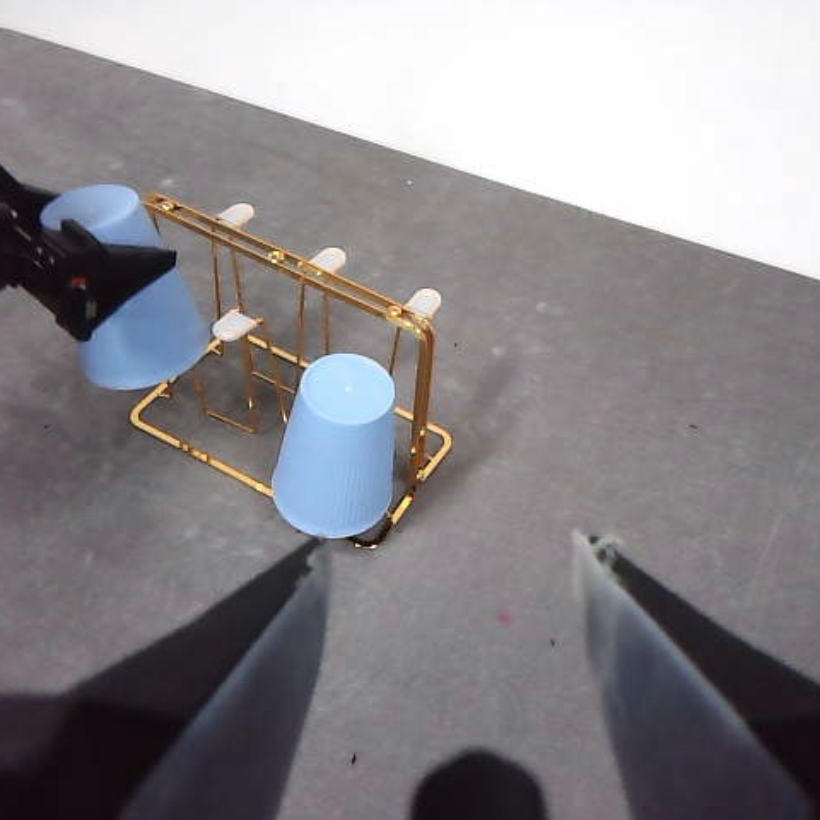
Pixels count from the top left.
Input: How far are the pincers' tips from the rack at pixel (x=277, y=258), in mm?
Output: 395
